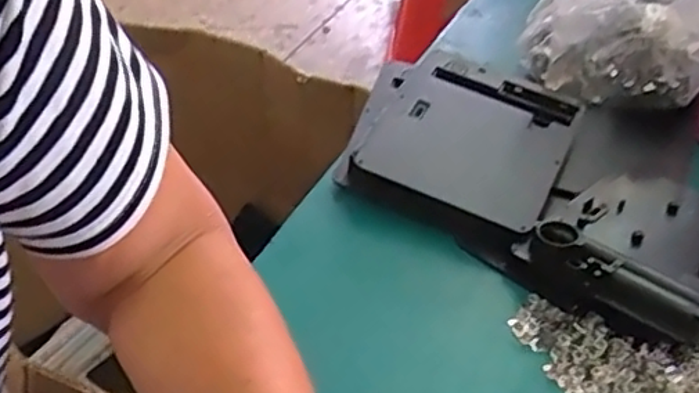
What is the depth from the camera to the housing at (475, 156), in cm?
50.7
